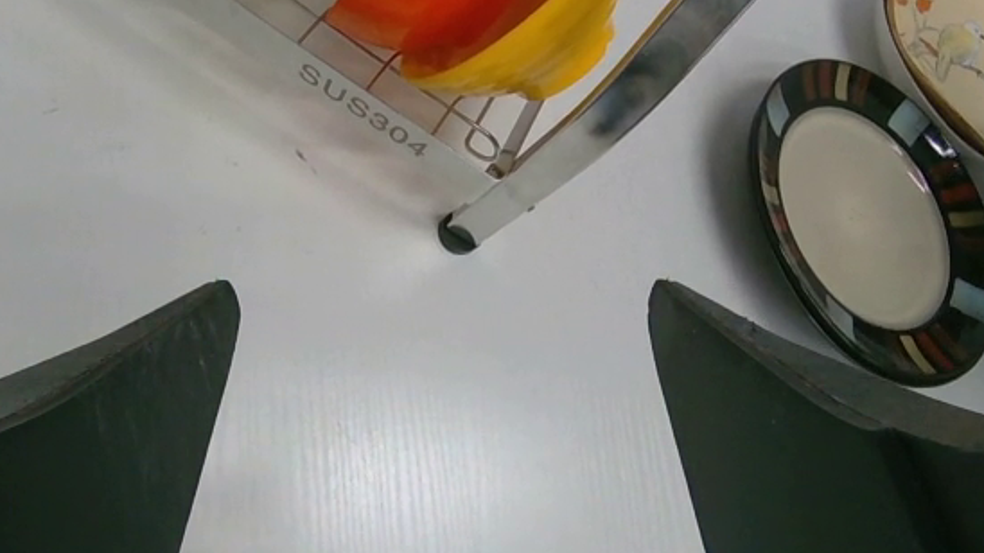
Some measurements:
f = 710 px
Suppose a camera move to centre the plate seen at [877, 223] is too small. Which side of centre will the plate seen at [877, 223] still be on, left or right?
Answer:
Right.
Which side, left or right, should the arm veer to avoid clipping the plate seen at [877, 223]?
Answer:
Left.
